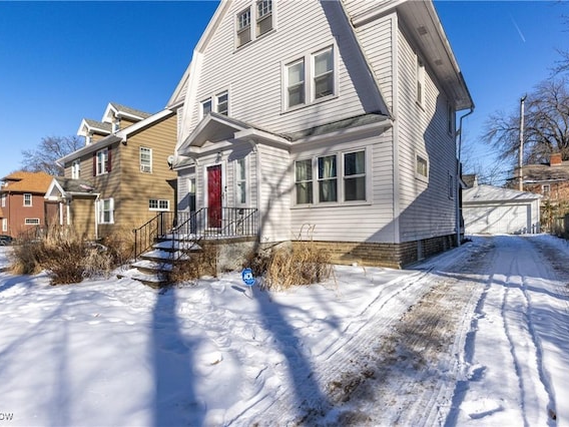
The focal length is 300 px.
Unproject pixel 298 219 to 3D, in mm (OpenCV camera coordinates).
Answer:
(441, 185, 10037)

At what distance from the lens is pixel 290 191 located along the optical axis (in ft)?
33.4

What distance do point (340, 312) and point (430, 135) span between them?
9402mm

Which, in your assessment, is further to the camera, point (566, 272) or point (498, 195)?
point (498, 195)

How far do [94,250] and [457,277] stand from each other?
9285 mm

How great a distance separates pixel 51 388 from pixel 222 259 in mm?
5488

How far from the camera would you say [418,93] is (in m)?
10.2

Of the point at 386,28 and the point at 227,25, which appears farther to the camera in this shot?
the point at 227,25

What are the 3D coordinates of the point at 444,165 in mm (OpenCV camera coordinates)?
(6984, -2082, 13338)

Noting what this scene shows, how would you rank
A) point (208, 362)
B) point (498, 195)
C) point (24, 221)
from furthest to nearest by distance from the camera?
1. point (24, 221)
2. point (498, 195)
3. point (208, 362)

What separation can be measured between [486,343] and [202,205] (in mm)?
9470

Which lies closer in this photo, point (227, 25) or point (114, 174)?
point (227, 25)

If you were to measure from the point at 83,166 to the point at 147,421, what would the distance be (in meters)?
22.1

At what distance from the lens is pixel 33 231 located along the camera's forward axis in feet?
33.2

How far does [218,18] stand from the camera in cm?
1244

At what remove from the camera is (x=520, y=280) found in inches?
262

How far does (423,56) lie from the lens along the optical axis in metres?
10.8

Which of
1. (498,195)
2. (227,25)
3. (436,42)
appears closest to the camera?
(436,42)

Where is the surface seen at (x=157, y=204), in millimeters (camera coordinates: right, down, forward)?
(-7626, -508, 17867)

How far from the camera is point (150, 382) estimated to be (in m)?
2.64

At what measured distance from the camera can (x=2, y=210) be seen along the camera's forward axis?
3329 centimetres

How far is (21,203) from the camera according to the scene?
32.0 metres

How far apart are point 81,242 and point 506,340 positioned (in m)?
9.75
